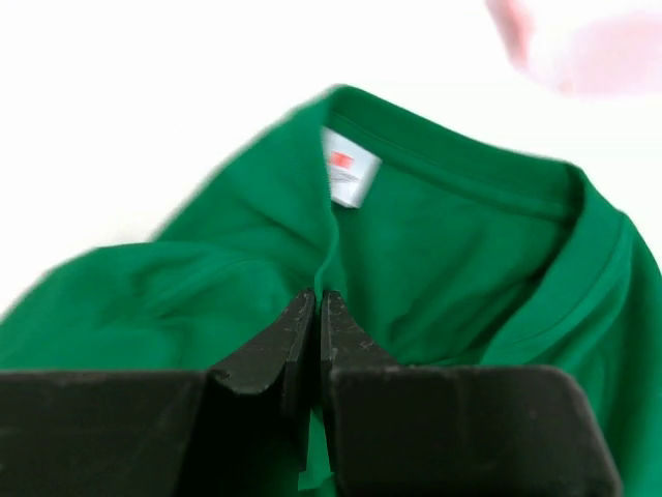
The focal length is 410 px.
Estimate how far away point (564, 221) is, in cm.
17.9
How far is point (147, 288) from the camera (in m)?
0.19
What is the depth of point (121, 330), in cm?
19.0
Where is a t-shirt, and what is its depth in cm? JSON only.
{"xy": [468, 251], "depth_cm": 18.4}
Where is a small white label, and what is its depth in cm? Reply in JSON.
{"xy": [353, 166], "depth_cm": 18.7}
